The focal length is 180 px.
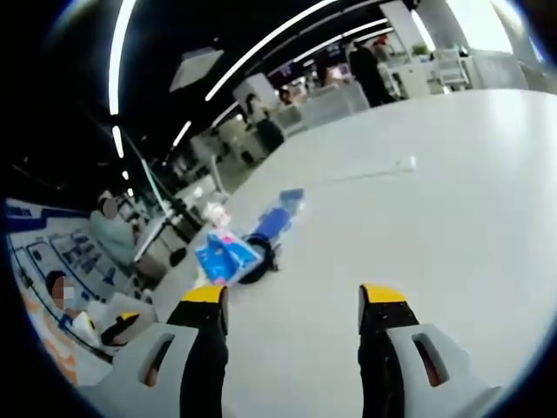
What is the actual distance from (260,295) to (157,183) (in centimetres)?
72.6

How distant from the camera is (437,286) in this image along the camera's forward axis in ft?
0.485

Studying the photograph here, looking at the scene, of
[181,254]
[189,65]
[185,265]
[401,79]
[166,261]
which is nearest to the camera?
[185,265]

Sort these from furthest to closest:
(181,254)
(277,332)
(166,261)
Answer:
(166,261), (181,254), (277,332)

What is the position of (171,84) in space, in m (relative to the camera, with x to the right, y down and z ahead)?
(-2.215, -2.243, 2.380)

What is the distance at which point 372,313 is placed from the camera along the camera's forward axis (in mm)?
69

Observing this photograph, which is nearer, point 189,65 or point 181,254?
point 181,254

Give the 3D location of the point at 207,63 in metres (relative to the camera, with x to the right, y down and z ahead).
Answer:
(-1.551, -2.674, 2.494)

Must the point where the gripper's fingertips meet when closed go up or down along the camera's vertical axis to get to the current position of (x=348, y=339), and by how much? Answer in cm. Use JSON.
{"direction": "down", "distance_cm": 10.4}

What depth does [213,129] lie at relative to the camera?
4.252m

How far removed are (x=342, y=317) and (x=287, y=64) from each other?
3.721 meters

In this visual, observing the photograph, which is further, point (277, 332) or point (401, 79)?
point (401, 79)

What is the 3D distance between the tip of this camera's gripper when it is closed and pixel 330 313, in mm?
126

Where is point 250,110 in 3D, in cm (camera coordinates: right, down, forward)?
(-79.4, -191.0, 337.6)

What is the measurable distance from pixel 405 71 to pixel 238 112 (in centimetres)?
385.8

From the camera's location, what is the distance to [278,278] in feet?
1.003

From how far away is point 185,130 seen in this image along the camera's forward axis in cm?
395.7

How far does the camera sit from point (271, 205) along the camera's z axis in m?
0.539

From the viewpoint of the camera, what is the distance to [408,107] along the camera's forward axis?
57.7 centimetres

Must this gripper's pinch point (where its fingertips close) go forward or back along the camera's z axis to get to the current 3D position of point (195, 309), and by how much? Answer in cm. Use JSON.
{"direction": "back", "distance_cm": 5.6}

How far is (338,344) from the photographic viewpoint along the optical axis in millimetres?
166

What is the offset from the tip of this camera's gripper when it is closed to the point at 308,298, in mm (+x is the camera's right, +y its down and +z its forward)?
(17, 83, 116)

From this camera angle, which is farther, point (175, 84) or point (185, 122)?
point (185, 122)

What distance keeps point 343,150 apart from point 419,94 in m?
2.662

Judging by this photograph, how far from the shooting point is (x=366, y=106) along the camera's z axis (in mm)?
860

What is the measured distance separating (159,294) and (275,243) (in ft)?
1.641

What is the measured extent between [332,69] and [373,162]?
310.6cm
